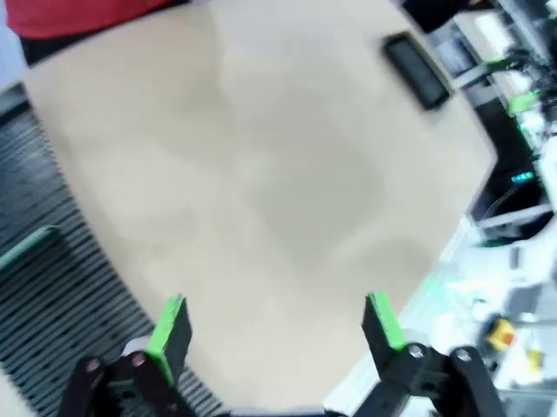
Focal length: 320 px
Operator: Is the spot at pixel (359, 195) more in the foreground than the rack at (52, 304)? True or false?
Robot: False
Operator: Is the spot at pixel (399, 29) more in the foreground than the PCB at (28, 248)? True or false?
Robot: False
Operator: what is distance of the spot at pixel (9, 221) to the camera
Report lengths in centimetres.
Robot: The depth is 24.4 centimetres.
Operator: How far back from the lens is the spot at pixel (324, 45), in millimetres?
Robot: Its depth is about 516 millimetres.
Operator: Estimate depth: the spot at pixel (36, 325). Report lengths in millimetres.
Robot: I'd estimate 235 millimetres.
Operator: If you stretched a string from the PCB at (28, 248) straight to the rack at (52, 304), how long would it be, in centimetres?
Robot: Best guess: 6.3 centimetres.
